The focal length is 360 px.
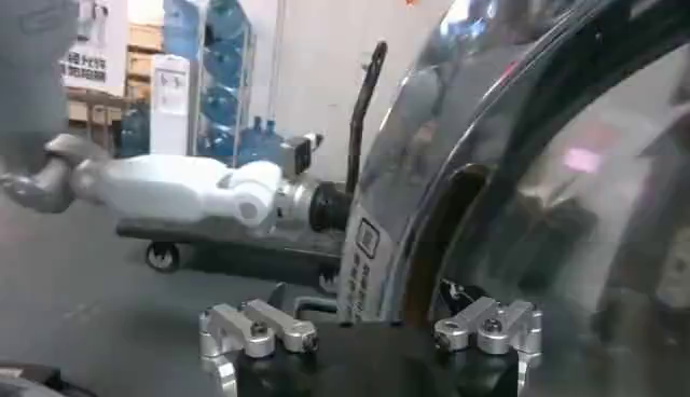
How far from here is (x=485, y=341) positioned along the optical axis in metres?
0.130

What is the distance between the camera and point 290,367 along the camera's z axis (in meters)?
0.120

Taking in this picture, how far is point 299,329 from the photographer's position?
132 millimetres

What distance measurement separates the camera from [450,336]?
13.2 centimetres

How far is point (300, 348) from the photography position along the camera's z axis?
127 millimetres

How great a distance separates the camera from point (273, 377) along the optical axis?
0.115 meters
